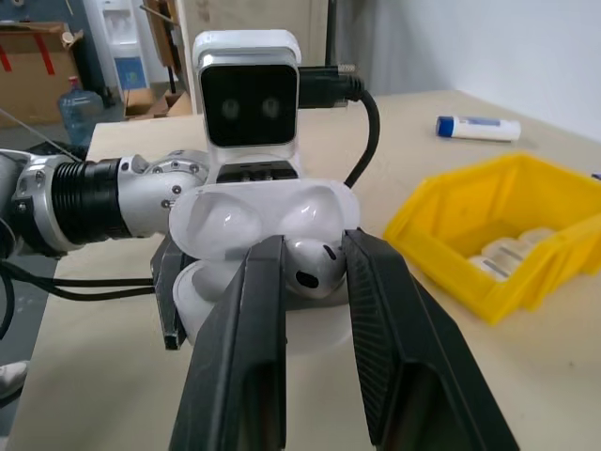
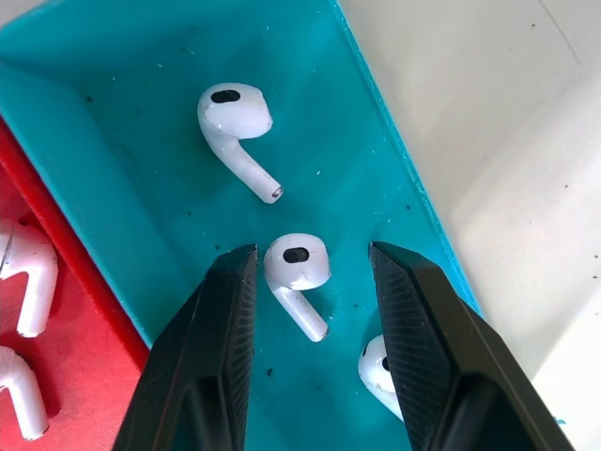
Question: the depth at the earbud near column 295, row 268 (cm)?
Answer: Approximately 10.0 cm

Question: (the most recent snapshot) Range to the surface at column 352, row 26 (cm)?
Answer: Approximately 11.1 cm

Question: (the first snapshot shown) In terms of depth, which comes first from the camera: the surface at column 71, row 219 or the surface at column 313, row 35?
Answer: The surface at column 71, row 219

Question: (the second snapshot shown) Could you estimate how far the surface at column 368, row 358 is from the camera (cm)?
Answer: Approximately 11.4 cm

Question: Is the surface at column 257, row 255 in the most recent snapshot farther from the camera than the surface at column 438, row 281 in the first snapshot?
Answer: Nope

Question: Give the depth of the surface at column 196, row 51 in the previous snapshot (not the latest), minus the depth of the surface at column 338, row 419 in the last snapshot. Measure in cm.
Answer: 3.1 cm

